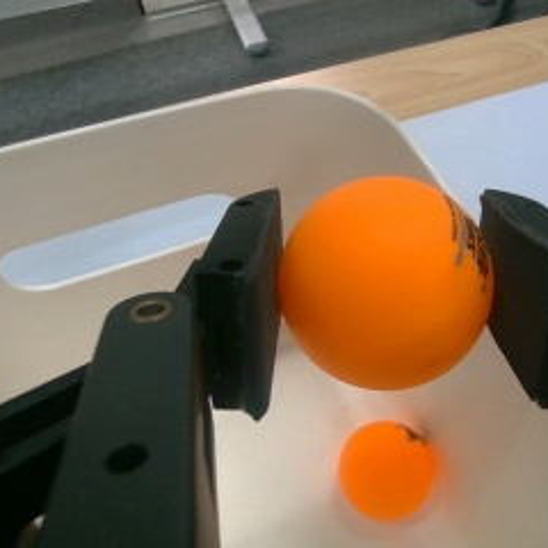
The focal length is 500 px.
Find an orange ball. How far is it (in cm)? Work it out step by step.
Pixel: (387, 460)
Edge pixels: (351, 436), (420, 506)
Span in the image = sqrt((420 - 351)**2 + (506 - 436)**2) = 98 px
True span ~ 4.1 cm
Depth = focal length * true span / span in the image = 500 * 4.1 / 98 = 20.9 cm
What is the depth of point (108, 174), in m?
0.15
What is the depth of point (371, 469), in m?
0.21
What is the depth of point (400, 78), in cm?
41.4
